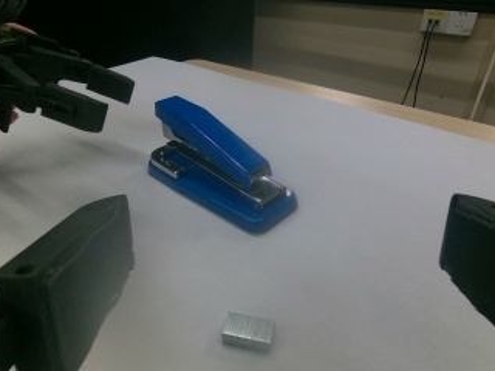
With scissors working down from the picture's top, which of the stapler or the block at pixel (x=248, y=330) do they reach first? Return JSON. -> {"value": "the stapler"}
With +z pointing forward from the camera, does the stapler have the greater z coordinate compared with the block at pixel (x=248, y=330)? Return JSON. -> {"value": "yes"}
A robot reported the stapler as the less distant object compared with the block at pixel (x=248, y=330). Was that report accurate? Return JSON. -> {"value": "no"}
